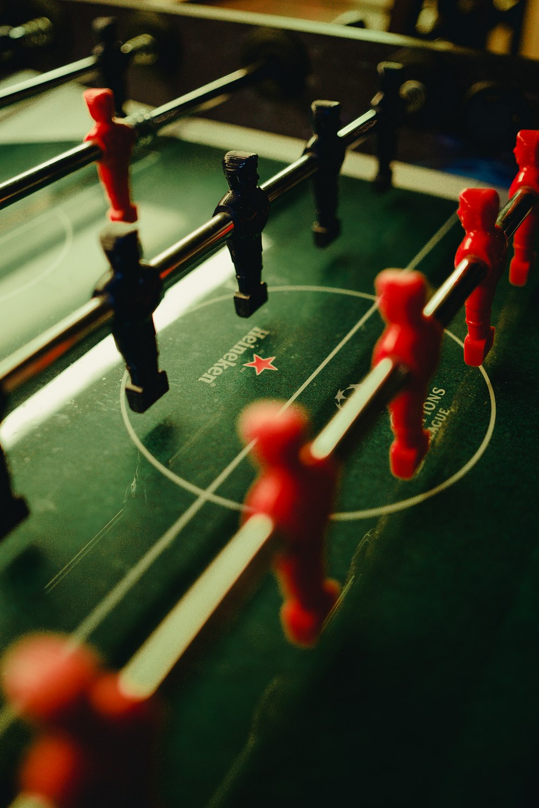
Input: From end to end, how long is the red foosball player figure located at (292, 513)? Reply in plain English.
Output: Tip to tip, the red foosball player figure located at (292, 513) measures about 107 millimeters.
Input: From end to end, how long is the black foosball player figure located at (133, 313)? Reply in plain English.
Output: Tip to tip, the black foosball player figure located at (133, 313) measures about 103 millimeters.
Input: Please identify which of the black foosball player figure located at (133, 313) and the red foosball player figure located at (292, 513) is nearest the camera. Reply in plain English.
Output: Between the black foosball player figure located at (133, 313) and the red foosball player figure located at (292, 513), the lens is nearest to the red foosball player figure.
